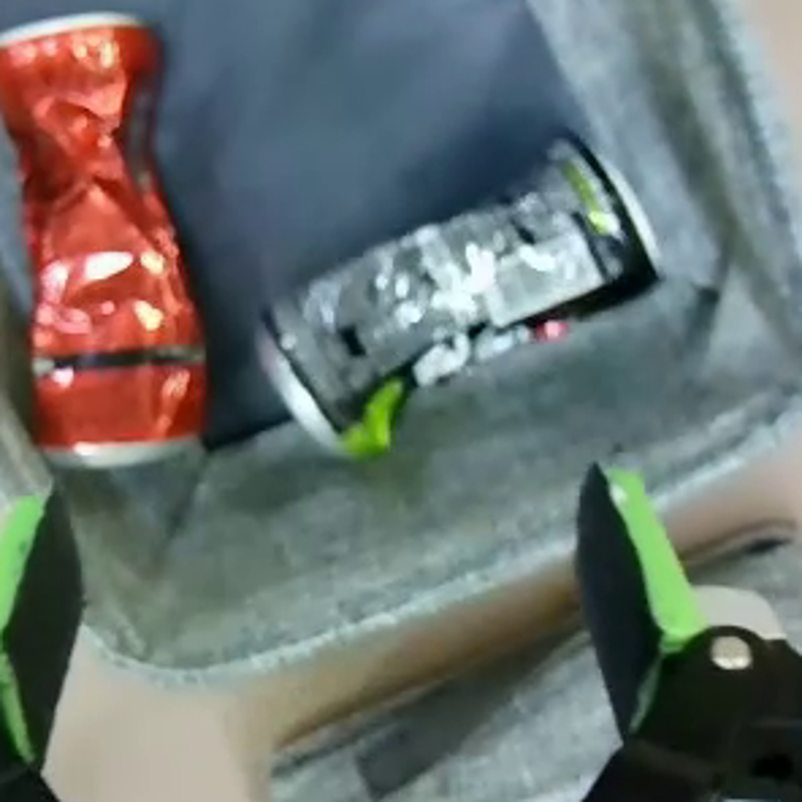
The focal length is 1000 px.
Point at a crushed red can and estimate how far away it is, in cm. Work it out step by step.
Position in the image: (98, 237)
Edges: (27, 249), (175, 230)
Apparent size = sqrt((175 - 27)^2 + (249 - 230)^2) = 149 px
Real size: about 4.2 cm
Distance from the camera = focal length * real size / apparent size = 1000 * 4.2 / 149 = 28.2 cm
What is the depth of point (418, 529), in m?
0.27
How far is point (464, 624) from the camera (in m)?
0.33
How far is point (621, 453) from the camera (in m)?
0.26
